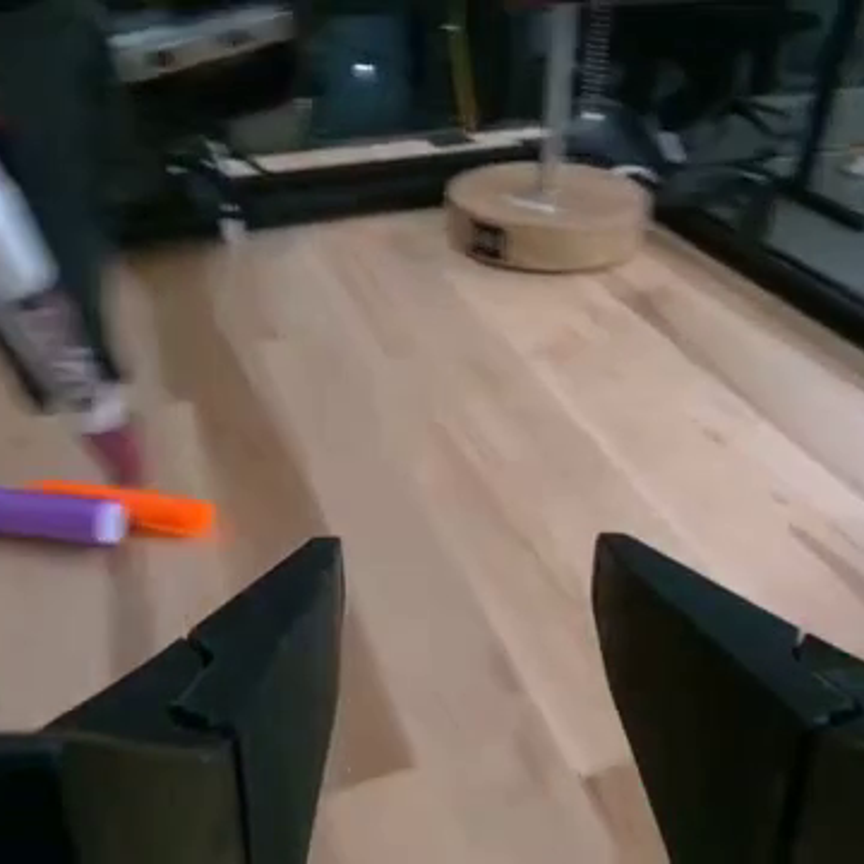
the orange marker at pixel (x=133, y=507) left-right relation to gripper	left
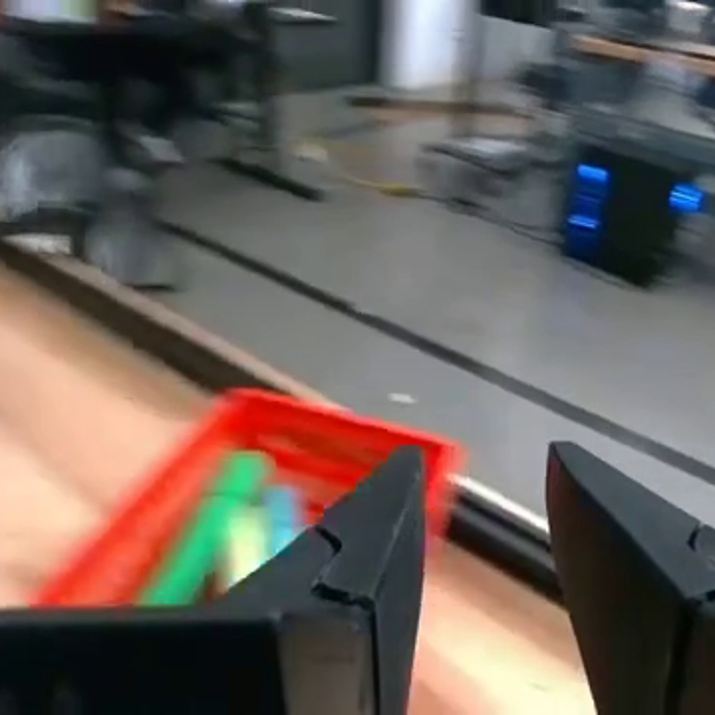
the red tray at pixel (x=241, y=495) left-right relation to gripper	left
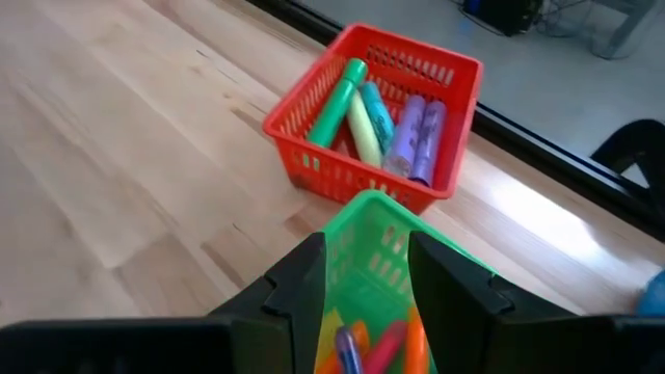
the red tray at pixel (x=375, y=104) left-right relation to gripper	right
